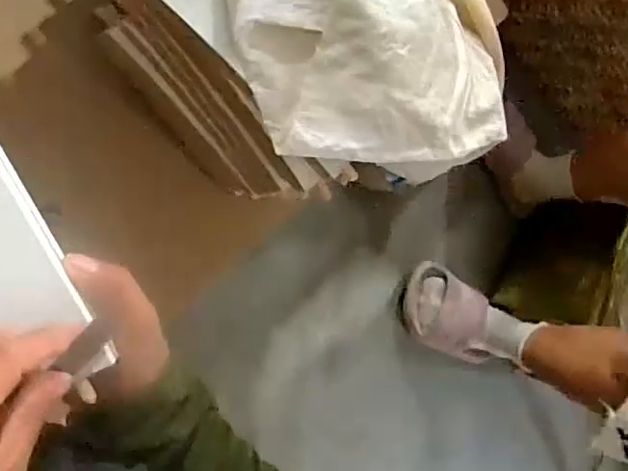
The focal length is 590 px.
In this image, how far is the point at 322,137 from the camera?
0.39 m

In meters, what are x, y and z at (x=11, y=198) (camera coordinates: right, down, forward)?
(-0.144, -0.021, 0.259)

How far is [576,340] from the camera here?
2.172 feet

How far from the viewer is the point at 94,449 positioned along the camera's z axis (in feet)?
0.97

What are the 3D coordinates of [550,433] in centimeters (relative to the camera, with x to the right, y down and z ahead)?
(54.8, 38.9, 118.2)

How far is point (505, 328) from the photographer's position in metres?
0.90

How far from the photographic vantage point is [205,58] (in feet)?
1.37

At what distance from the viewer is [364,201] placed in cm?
77.3

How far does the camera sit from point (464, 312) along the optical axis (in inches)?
33.14

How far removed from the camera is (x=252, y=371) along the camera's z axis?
2.308ft

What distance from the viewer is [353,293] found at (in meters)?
0.79

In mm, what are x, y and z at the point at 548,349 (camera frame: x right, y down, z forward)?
(296, 122, 680)
